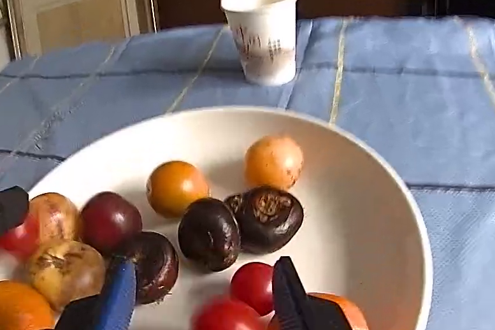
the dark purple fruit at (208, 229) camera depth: 7.9 inches
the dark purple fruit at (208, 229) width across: 1.4 inches
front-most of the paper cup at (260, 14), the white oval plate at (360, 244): the white oval plate
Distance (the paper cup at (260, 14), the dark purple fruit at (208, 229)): 8.6 inches
